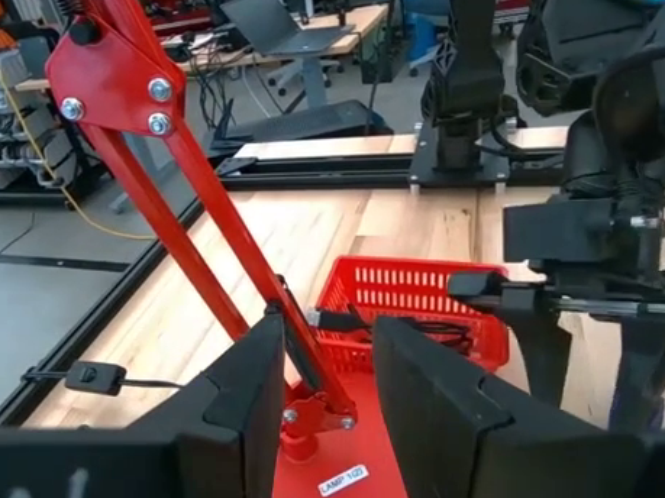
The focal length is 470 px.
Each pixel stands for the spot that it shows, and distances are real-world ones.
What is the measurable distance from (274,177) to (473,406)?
665 mm

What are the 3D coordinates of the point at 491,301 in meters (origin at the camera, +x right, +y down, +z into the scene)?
(0.101, 0.034, 0.311)

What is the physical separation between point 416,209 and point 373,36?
5.392 feet

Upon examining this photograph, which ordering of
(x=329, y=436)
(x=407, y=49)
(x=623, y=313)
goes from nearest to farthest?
(x=623, y=313), (x=329, y=436), (x=407, y=49)

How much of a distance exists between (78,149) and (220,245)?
2790 millimetres

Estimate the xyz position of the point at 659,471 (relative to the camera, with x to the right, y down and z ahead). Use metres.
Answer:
(0.025, 0.017, 0.038)

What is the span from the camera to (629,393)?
0.854ft

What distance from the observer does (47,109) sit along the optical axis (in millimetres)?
2652

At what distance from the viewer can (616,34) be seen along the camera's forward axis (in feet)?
0.943

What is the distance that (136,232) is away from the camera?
248.9cm

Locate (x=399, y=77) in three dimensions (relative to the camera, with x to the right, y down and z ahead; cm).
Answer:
(46.8, -123.2, 344.5)

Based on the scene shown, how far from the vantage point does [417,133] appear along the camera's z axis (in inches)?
30.73

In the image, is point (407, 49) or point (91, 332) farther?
point (407, 49)

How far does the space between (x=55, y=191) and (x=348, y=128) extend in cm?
238.0

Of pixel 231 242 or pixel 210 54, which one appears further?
pixel 210 54

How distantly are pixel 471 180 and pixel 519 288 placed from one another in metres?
0.335

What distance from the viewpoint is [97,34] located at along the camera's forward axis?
16.6 centimetres

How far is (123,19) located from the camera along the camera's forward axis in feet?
0.550

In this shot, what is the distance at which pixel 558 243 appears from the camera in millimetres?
254

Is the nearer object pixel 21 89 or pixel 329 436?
pixel 329 436

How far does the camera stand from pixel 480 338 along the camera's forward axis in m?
0.386

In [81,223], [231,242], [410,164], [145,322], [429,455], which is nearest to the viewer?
[429,455]

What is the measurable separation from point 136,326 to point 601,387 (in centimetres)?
43.6
